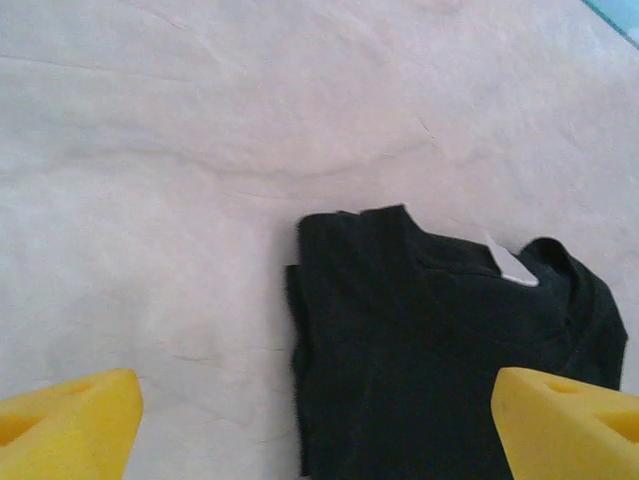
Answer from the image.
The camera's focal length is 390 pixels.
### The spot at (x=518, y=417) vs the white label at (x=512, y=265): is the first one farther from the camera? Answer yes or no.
no

